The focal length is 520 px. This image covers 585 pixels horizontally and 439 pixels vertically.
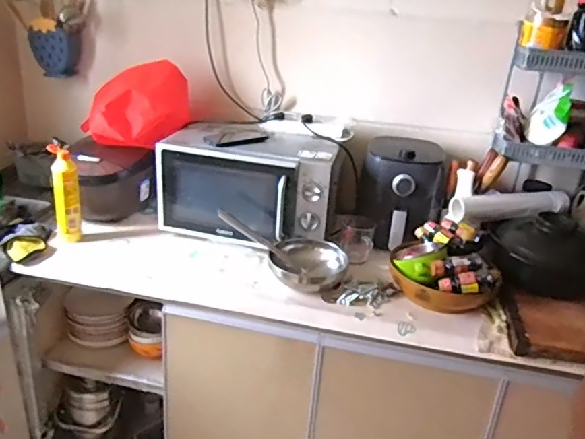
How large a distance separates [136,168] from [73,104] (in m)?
0.408

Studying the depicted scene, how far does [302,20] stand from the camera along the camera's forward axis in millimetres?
1443

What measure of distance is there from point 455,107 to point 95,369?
4.022ft

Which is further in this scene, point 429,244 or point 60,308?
point 60,308

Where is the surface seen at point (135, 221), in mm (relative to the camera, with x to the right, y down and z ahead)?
(-429, 6, 1414)

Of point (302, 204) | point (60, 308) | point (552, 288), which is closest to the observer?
point (552, 288)

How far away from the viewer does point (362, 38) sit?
4.799 ft

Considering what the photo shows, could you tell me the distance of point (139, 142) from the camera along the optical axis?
1.357 meters

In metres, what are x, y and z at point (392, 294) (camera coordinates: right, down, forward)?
(0.221, 0.166, 1.171)

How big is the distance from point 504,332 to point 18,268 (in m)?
1.061

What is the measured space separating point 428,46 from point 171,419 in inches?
47.11

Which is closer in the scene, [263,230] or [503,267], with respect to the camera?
[503,267]

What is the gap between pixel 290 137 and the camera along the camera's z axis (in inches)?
55.02

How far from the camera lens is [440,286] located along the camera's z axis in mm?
1100

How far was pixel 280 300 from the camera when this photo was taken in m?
1.130

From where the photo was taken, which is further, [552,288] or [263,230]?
[263,230]

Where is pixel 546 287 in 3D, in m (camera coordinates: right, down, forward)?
(0.526, 0.142, 1.107)

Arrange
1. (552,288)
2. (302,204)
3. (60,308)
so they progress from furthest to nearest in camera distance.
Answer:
(60,308), (302,204), (552,288)

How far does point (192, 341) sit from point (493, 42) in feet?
3.607

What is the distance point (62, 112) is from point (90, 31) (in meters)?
0.265

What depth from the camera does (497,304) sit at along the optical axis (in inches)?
43.80

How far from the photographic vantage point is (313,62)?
58.90 inches

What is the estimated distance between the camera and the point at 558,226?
45.09 inches
